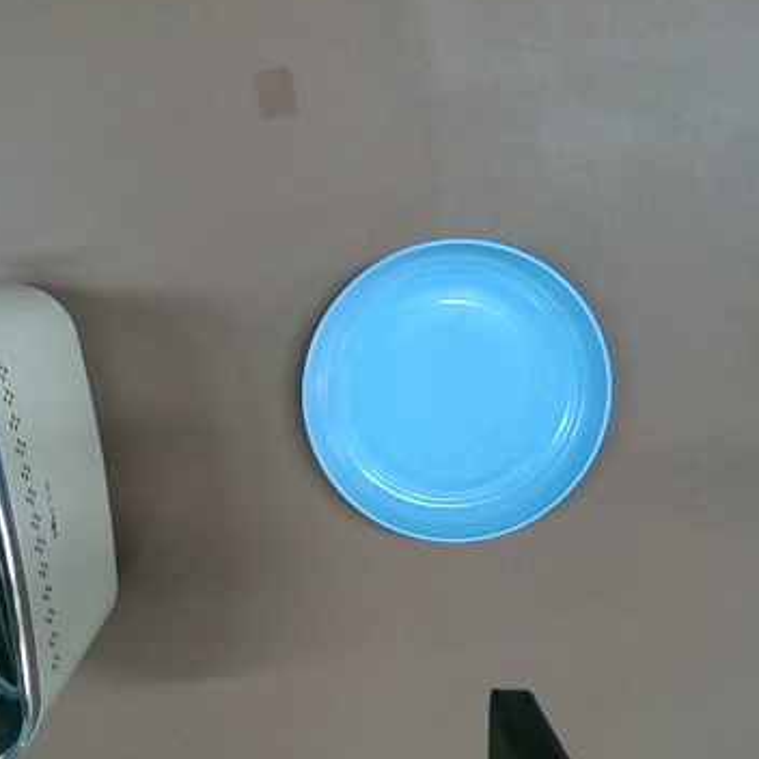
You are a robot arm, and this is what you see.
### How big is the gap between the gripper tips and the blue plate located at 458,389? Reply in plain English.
The blue plate located at 458,389 is located 0.412 m from the end effector's fingertips.

